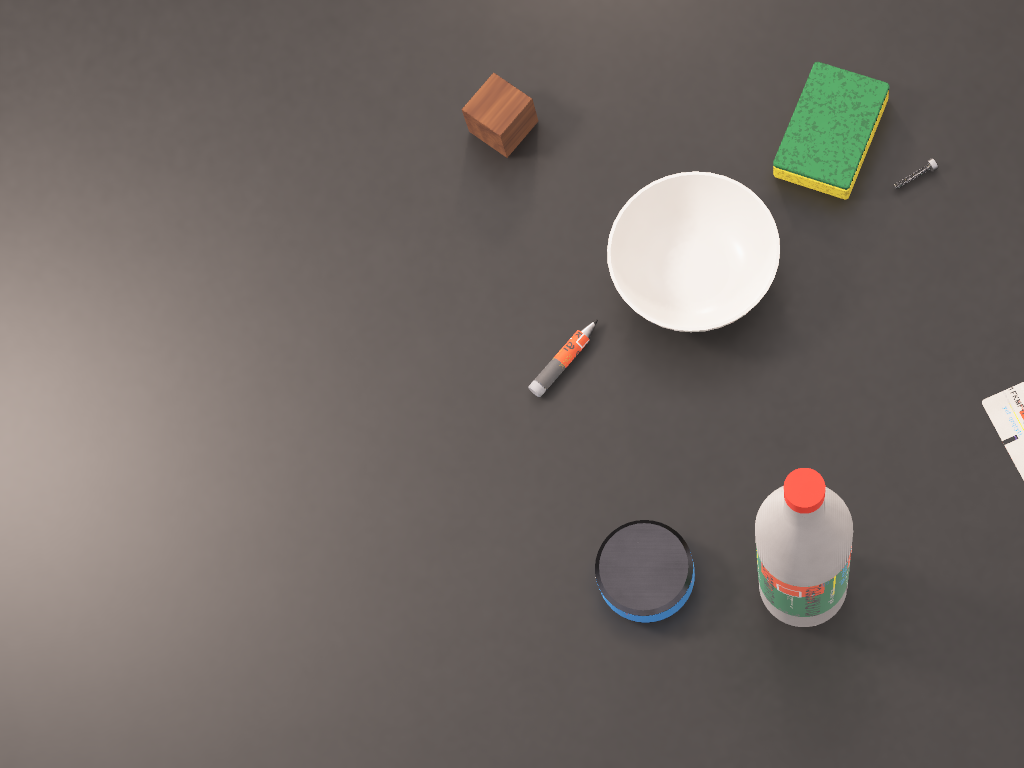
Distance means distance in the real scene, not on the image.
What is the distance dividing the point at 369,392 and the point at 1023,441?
23.17 inches

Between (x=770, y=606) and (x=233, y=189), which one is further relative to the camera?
(x=233, y=189)

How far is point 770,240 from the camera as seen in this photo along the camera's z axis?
5.863ft

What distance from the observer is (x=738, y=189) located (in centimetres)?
179.8

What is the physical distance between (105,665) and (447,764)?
32.6cm

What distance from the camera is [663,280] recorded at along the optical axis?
5.992 ft

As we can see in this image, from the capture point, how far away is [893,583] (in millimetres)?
1711

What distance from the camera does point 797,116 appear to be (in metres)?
1.84

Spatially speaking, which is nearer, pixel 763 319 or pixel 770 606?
pixel 770 606

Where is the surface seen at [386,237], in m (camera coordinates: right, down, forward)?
(-0.119, -0.139, 1.883)

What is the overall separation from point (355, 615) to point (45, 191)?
1.770ft

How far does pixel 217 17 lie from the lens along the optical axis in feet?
6.52

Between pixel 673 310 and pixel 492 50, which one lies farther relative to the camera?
pixel 492 50

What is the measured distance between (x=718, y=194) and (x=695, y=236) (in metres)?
0.05

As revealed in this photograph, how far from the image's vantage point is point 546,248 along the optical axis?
1.86m

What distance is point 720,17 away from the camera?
1.91 meters

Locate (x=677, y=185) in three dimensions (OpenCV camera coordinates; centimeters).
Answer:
(15.1, -18.1, 181.5)
